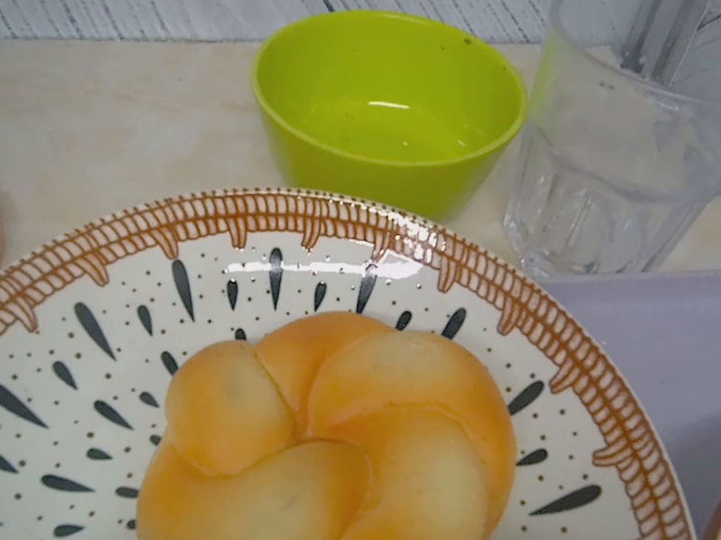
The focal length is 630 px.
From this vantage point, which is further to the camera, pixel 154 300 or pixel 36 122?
pixel 36 122

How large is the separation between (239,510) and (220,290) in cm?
8.7

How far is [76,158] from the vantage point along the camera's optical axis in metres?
0.284

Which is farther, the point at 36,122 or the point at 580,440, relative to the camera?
the point at 36,122

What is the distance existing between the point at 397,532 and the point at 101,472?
89 millimetres

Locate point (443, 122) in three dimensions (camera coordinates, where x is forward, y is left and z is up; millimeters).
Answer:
(308, -38, 64)

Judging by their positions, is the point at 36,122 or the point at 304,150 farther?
the point at 36,122

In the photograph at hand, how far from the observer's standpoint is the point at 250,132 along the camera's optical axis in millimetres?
314

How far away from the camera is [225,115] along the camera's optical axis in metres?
0.322

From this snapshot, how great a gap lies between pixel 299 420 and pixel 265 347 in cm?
2.4

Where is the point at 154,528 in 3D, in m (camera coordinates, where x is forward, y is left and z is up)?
(0.143, 0.049, -0.057)

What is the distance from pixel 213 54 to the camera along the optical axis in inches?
14.22

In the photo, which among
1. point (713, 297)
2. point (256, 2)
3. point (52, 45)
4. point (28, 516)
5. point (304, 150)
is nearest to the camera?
point (28, 516)

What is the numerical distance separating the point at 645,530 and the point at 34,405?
16.5 centimetres

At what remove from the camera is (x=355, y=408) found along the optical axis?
15.7cm

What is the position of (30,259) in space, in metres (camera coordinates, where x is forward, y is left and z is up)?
(0.182, 0.098, 0.002)

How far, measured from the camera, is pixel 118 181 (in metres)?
0.277

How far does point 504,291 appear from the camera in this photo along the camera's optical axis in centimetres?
20.4

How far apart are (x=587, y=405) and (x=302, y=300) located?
9.4 centimetres

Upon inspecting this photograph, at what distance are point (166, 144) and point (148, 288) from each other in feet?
0.388

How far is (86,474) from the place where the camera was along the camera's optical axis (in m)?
0.171

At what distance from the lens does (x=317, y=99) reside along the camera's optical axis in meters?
0.291

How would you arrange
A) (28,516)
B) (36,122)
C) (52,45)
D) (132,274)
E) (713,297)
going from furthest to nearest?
1. (52,45)
2. (36,122)
3. (713,297)
4. (132,274)
5. (28,516)
